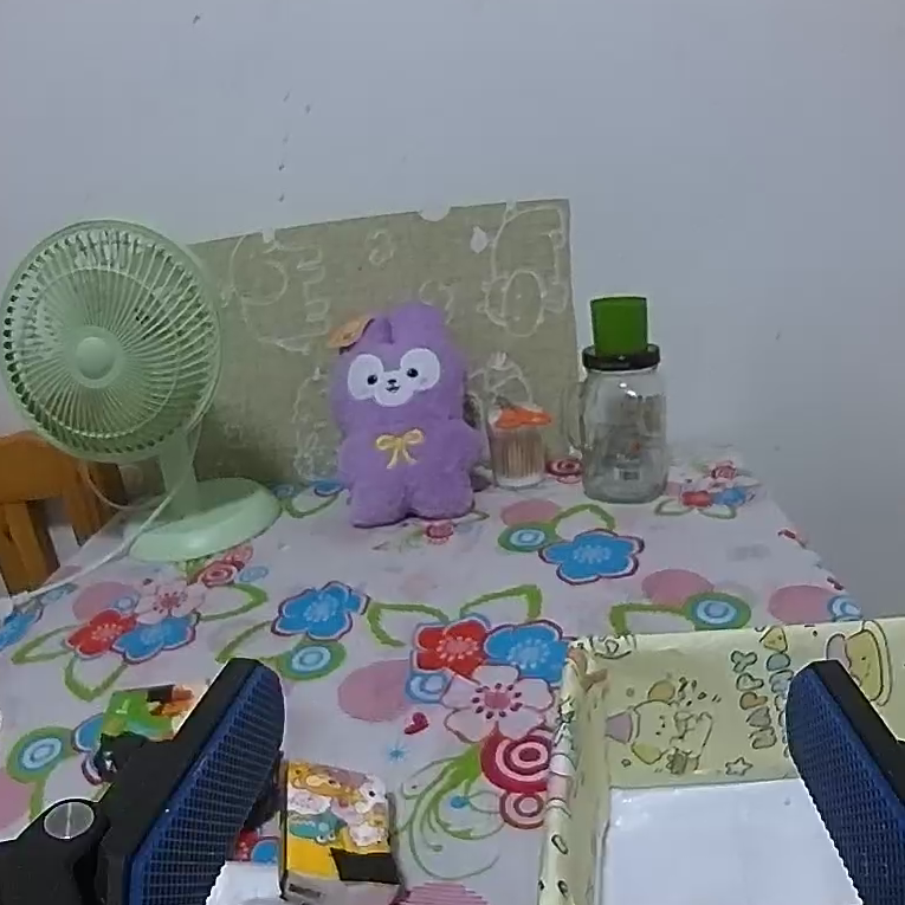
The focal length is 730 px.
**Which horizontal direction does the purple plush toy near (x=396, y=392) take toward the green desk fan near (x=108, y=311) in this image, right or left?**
left

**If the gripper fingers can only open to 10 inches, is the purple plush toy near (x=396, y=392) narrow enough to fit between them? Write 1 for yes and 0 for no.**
1

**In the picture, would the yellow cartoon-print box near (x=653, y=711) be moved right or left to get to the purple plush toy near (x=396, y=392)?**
left

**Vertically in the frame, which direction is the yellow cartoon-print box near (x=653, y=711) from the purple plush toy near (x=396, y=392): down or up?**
down

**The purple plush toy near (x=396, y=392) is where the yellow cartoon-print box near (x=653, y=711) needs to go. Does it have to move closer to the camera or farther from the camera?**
farther

